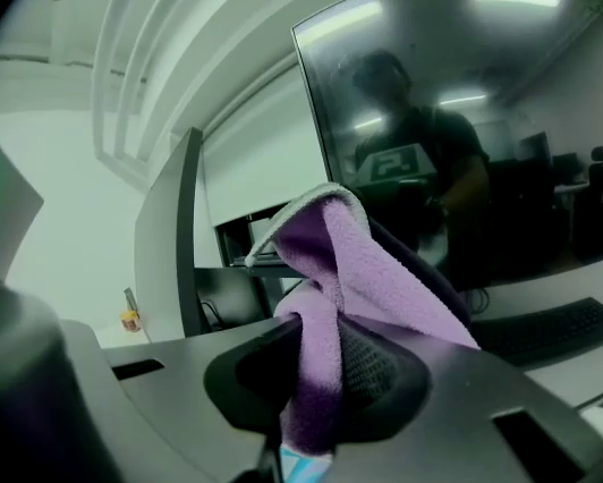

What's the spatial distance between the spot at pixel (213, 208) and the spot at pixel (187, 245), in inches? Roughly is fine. about 39 inches
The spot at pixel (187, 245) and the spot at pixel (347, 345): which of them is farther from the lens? the spot at pixel (187, 245)
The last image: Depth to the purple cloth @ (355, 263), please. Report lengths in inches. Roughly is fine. about 4 inches
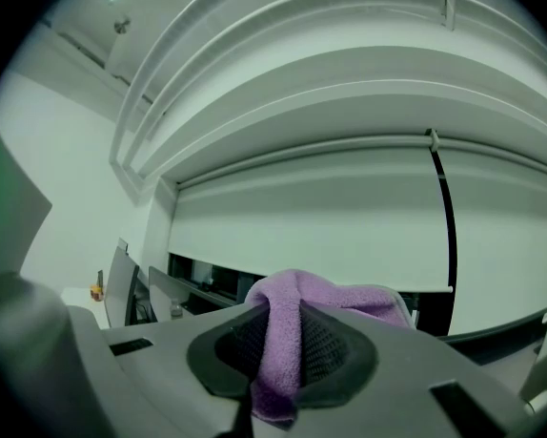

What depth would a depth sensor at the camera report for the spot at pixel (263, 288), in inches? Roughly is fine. about 4 inches
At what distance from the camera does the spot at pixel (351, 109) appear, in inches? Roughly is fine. about 17 inches
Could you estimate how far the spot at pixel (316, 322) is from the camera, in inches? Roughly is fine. about 3 inches
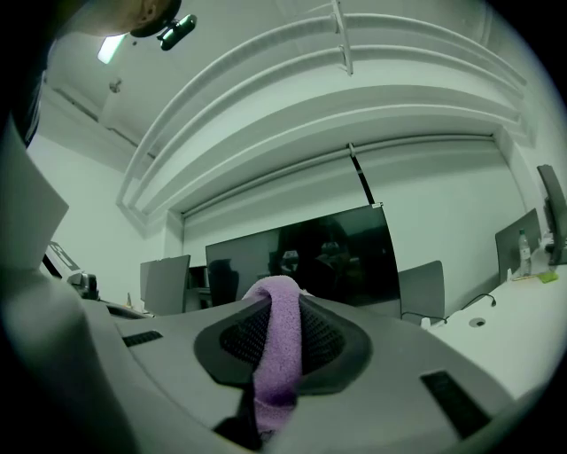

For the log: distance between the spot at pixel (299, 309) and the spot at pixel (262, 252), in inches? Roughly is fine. about 13 inches
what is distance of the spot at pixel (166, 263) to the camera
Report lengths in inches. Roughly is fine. about 24 inches
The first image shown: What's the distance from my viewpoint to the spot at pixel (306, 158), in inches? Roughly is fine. about 23 inches
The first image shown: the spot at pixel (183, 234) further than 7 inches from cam no
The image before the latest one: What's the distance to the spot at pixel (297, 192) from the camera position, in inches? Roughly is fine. about 25 inches
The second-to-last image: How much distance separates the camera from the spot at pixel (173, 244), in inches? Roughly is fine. about 44 inches
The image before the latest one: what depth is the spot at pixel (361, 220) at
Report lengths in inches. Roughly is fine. about 19 inches
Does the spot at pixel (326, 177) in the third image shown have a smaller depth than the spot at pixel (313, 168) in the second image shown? no
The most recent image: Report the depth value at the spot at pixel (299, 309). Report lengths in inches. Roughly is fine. about 4 inches
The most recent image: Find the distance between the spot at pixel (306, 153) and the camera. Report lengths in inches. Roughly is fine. about 34 inches
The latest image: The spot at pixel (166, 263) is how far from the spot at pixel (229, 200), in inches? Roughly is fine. about 29 inches
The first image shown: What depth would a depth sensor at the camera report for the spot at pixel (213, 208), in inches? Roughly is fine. about 40 inches
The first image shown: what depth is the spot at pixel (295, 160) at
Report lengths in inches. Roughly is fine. about 24 inches
